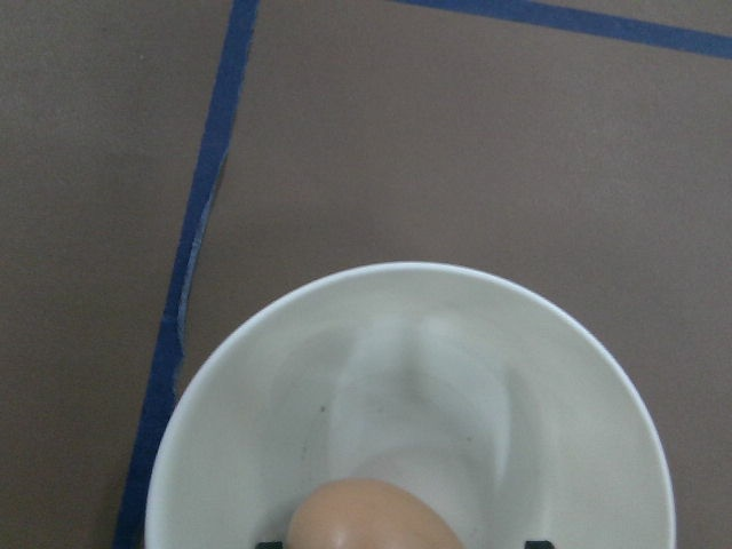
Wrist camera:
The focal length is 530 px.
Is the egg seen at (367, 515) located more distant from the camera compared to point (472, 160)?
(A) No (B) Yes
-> (A) No
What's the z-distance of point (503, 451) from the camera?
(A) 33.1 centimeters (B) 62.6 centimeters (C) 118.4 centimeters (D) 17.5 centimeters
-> (D) 17.5 centimeters
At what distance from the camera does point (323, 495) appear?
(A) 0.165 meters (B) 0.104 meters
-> (A) 0.165 meters
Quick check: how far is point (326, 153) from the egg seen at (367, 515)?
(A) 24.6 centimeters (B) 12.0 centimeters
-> (B) 12.0 centimeters
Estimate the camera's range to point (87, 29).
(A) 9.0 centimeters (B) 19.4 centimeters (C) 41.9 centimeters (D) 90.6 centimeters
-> (B) 19.4 centimeters
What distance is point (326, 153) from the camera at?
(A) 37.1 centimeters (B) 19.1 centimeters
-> (B) 19.1 centimeters
